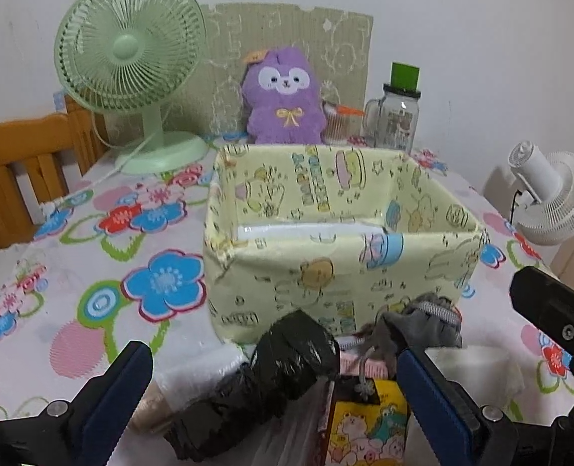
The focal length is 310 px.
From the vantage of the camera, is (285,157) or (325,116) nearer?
(285,157)

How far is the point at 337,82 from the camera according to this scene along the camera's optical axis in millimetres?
591

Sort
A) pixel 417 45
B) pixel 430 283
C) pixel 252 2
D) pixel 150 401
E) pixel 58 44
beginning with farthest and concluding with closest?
pixel 417 45 → pixel 252 2 → pixel 58 44 → pixel 430 283 → pixel 150 401

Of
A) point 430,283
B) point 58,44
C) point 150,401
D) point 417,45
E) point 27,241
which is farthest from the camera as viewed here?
point 27,241

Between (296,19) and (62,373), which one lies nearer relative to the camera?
(62,373)

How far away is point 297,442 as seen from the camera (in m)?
0.147

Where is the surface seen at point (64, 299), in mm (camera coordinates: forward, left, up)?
(236, 214, -61)

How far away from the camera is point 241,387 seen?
156 millimetres

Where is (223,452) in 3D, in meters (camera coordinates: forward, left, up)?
(0.140, 0.035, -0.124)

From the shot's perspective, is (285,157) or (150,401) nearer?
(150,401)

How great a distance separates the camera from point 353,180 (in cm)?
31.2

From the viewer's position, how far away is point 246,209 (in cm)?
31.2

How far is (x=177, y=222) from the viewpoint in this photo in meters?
0.350

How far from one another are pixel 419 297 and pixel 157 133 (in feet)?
1.559

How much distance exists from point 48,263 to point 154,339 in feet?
0.607

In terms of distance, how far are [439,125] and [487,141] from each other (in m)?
0.180

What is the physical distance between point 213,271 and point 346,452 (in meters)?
0.124

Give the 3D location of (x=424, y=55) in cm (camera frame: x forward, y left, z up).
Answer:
(56.4, -31.3, 40.5)

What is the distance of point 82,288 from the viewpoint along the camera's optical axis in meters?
0.251

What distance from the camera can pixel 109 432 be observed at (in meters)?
0.063

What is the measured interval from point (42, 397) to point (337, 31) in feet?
2.335

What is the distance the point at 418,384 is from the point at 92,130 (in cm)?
66.8

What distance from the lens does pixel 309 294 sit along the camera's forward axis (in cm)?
18.5
